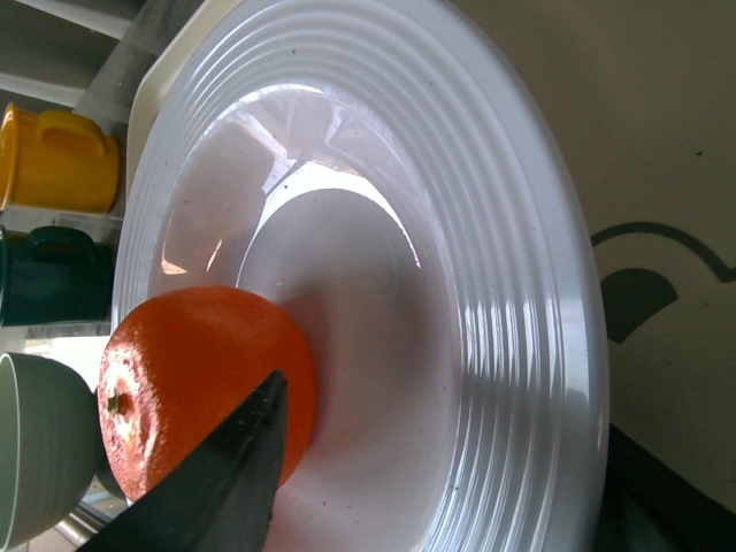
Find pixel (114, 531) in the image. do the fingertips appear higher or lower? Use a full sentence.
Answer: In the image, the fingertips appear higher than pixel (114, 531).
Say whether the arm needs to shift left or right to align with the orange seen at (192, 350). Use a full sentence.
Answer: To grasp the orange seen at (192, 350), the jaws have to slide left.
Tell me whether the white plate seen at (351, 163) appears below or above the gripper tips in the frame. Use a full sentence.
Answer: The white plate seen at (351, 163) appears above the gripper tips in the frame.
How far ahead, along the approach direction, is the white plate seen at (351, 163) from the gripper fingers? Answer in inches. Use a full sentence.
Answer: In the gripper's forward direction, the gap from the tips to the white plate seen at (351, 163) measures 2.6 in.
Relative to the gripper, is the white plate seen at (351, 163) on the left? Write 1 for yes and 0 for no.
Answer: 1
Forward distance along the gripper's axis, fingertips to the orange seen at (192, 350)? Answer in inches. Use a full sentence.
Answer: The approach-axis offset between the TCP and the orange seen at (192, 350) is 1.0 in.
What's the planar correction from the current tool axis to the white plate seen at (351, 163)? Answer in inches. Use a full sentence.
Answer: The sideways and vertical offset from the gripper's axis to the white plate seen at (351, 163) is 0.5 in left and 1.2 in up.
